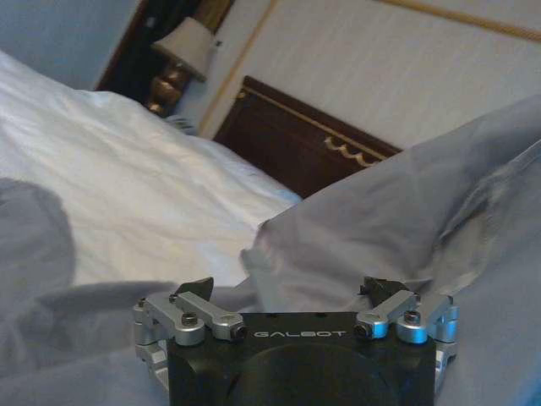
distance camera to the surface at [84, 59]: 316.6 cm
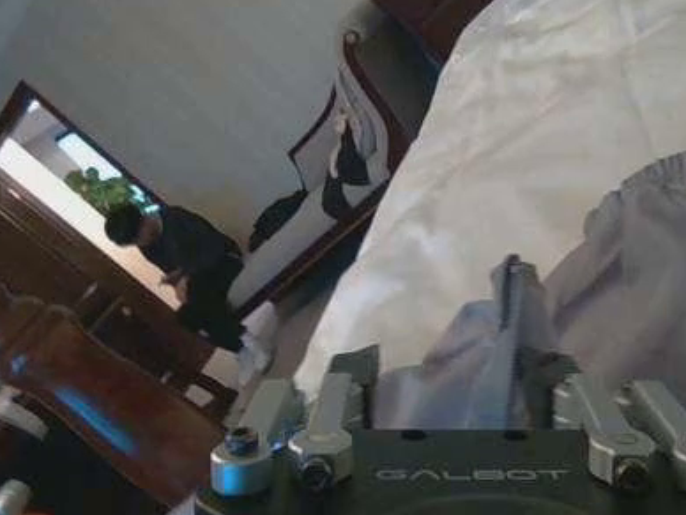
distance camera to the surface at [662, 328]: 26.0 cm
